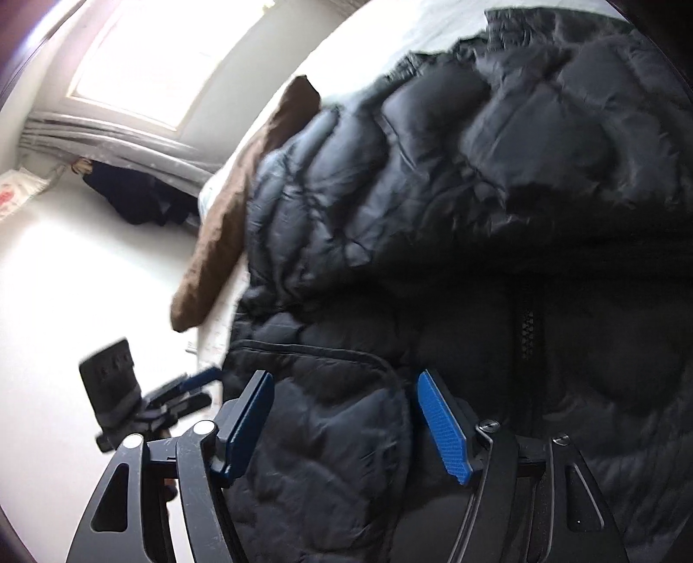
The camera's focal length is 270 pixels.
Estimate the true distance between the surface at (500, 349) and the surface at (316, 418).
My estimate is 12.3 cm.
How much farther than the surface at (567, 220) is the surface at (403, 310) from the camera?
The surface at (403, 310) is 8.0 cm farther back.
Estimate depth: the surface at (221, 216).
Approximately 44.6 cm.
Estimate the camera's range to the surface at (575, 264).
Somewhere near 8.2 cm.
